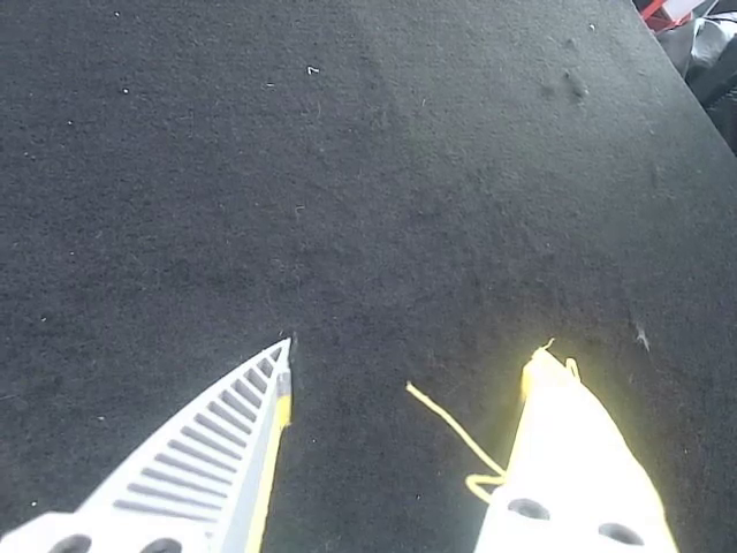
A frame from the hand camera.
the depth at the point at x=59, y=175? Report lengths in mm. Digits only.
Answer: 218
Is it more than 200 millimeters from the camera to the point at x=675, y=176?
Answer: Yes
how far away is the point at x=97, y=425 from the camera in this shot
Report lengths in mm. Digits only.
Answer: 184
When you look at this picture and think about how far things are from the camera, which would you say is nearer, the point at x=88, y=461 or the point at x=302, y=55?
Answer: point at x=88, y=461
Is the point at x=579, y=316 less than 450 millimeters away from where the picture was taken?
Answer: Yes
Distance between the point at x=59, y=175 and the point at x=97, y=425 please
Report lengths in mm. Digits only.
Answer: 104
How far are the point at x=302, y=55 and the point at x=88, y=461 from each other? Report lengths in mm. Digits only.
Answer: 227
